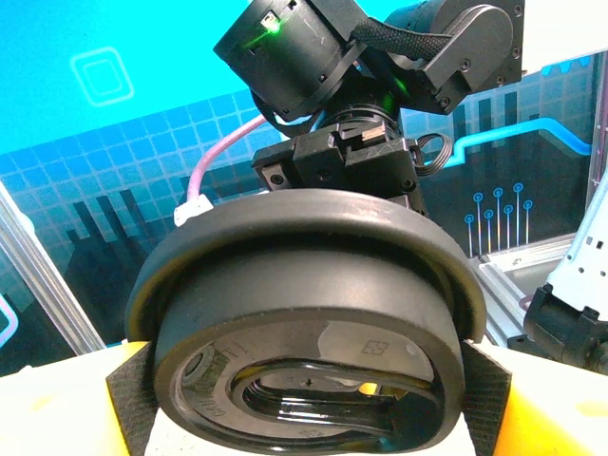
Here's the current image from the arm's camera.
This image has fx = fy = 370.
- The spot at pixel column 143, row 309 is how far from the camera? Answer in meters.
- 0.087m.
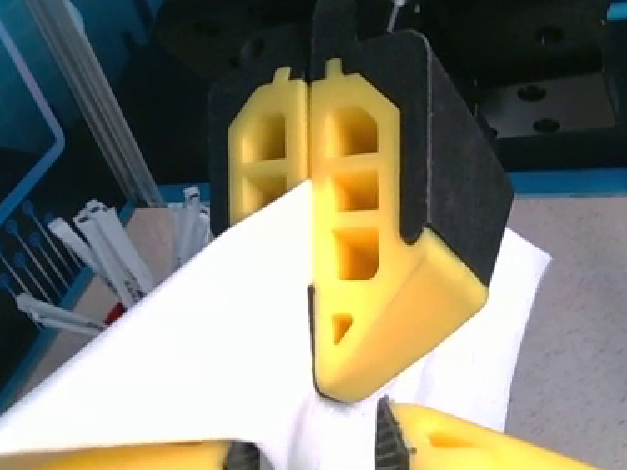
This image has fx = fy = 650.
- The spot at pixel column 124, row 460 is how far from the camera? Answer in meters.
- 0.073m.
